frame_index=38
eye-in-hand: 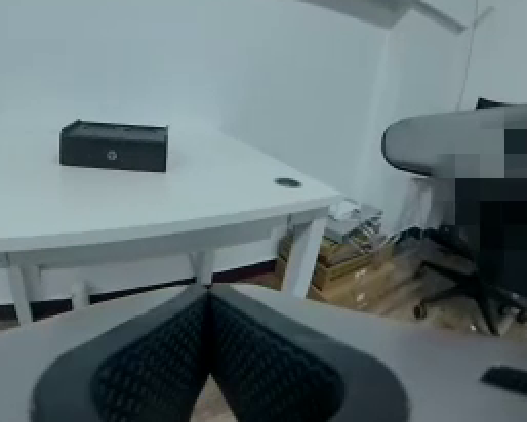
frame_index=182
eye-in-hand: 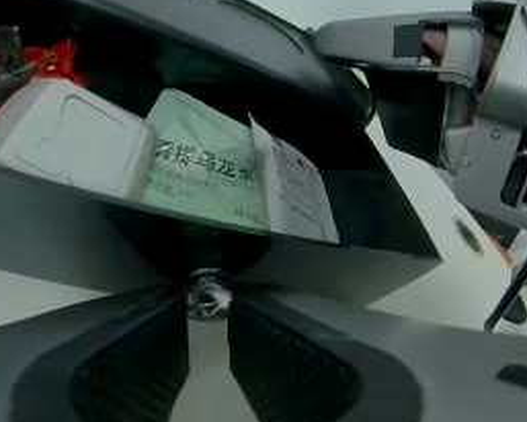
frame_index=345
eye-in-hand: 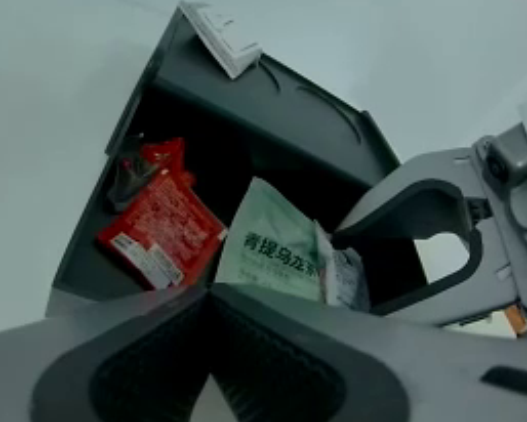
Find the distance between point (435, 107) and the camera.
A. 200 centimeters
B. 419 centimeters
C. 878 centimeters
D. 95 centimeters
D

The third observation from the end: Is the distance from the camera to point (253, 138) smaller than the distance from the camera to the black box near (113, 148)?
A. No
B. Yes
A

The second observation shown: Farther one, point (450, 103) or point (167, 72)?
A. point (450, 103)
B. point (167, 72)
A

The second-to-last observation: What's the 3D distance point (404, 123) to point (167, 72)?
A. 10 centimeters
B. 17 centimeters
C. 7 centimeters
B

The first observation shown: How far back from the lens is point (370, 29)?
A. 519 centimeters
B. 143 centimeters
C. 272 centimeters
B

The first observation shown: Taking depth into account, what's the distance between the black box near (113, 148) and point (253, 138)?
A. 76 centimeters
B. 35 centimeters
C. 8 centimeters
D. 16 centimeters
A

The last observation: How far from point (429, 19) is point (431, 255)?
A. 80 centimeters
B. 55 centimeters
B

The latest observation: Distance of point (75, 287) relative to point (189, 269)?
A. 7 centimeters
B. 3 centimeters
A

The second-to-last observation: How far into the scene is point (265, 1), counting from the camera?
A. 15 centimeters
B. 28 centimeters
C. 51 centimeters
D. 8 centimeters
C

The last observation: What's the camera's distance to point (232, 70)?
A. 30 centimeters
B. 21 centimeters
B

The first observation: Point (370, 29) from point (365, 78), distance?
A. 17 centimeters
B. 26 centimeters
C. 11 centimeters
B

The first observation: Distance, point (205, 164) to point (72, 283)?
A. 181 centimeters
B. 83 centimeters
B

